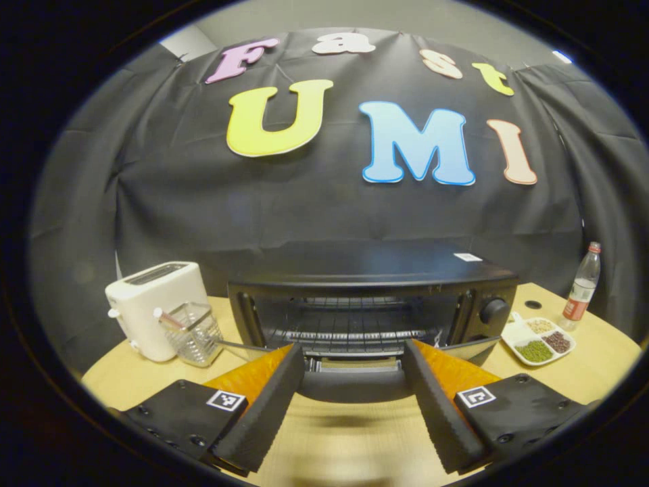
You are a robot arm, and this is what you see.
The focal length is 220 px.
**Question:** Estimate how far the spot at x=244, y=289 lies from the black electric oven at x=374, y=270 in the physical scene. Use centimetres. Reply in plain English.
**Answer:** Measured point to point, the black electric oven at x=374, y=270 and the spot at x=244, y=289 are 15.0 cm apart.

**Question:** What's the distance from my viewpoint to the spot at x=277, y=272? Use centimetres. Reply in plain English.
**Answer:** The z-distance from the camera to the spot at x=277, y=272 is 25.4 cm.

**Question:** Tell me the distance from the viewpoint to the spot at x=439, y=201. Use centimetres. Reply in plain English.
**Answer:** The spot at x=439, y=201 is at a depth of 54.1 cm.

